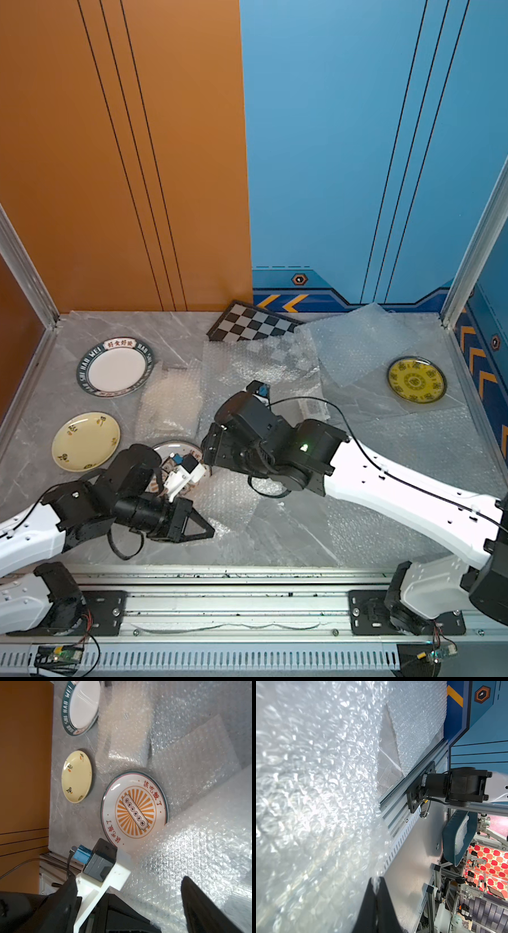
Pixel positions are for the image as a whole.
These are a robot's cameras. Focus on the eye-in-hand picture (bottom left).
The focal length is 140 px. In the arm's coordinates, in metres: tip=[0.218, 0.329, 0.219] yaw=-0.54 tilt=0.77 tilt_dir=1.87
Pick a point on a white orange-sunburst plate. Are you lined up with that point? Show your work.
White orange-sunburst plate: at (134, 810)
Where the gripper would land if lowered straight down: (195, 836)
Error right in the picture ≈ -0.133 m
Error up in the picture ≈ 0.044 m
Picture right, in the arm's axes = (cos(yaw), sin(yaw)) = (cos(-0.54), sin(-0.54)) = (0.858, -0.514)
Picture up, in the arm's axes = (-sin(yaw), cos(yaw)) = (0.514, 0.858)
Move = error right × picture right + error up × picture up = -0.133 × (0.858, -0.514) + 0.044 × (0.514, 0.858) = (-0.091, 0.106) m
Target = tip + move = (0.218, 0.329) + (-0.091, 0.106) = (0.127, 0.435) m
Distance to move = √((-0.091)² + 0.106²) = 0.140 m
Lined up (within 0.02 m)? 0.140 ≥ 0.02, so no
